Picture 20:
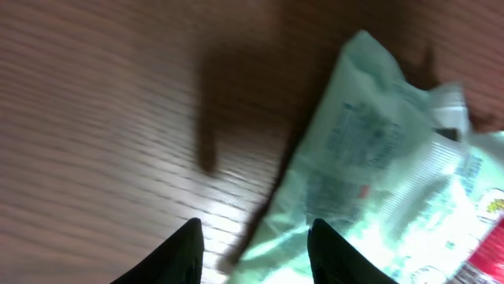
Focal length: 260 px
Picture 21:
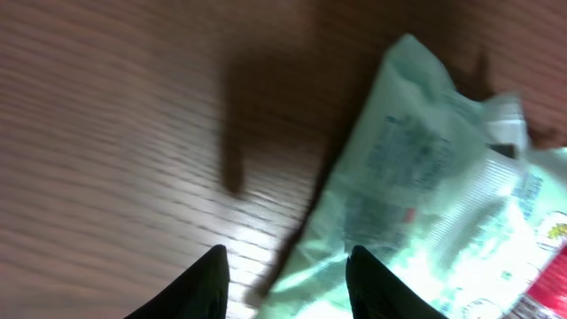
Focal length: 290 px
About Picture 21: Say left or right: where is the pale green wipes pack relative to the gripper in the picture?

right

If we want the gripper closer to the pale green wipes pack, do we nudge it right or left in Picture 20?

right

